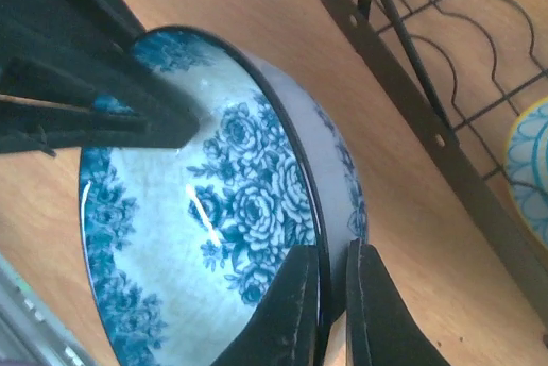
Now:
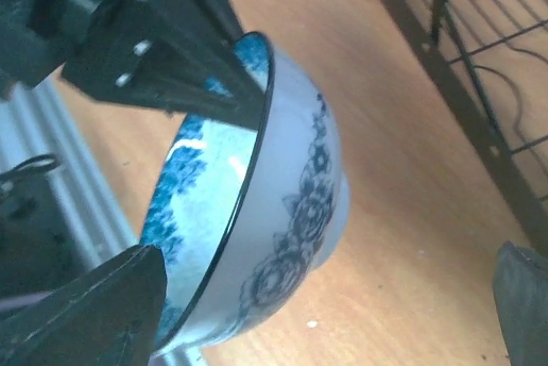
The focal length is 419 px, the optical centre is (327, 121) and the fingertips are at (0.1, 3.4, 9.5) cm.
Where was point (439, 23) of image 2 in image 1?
out of view
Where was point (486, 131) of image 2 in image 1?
[431, 118]
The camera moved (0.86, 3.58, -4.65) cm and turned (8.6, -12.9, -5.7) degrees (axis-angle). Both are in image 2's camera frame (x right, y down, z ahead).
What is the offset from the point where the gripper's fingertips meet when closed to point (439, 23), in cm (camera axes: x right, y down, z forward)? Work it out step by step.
Same point in image 1: out of view, so can't triangulate
Depth ≈ 29.0 cm
Right of the camera = (x − centre x) × depth / focal length = (439 − 327) × 29.0 / 419 = 7.8 cm
Down from the camera = (y − centre y) × depth / focal length = (23 − 121) × 29.0 / 419 = -6.8 cm
From the fingertips = (right, down, depth) − fingertips = (7.8, -6.8, 29.0) − (0.1, 3.4, 9.5) = (7.7, -10.2, 19.5) cm
If I closed now, would that point be between the fingertips? no
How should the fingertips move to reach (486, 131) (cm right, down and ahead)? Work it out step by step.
Same point in image 1: (431, 118)
Lens distortion: small
With the camera's turn undone = (431, 118) rotated by (-8.6, 12.9, 5.7) degrees = (538, 201)
Shift in y = 201 − 131 = 70 px
Pixels from centre = 201 − 121 = 80 px
Depth = (focal length × move down − pixels from centre × move ahead) / shift = (419 × 3.58 − 80 × (-4.65)) / 70 = (1500.02 − (-372)) / 70 = 1872.02 / 70 = 26.7 cm
Right of the camera = (x − centre x) × depth / focal length = (486 − 327) × 26.7 / 419 = 10.1 cm
Down from the camera = (y − centre y) × depth / focal length = (131 − 121) × 26.7 / 419 = 0.6 cm
From the fingertips = (right, down, depth) − fingertips = (10.1, 0.6, 26.7) − (0.1, 3.4, 9.5) = (10.0, -2.8, 17.2) cm
If I closed now, would that point be between the fingertips? no
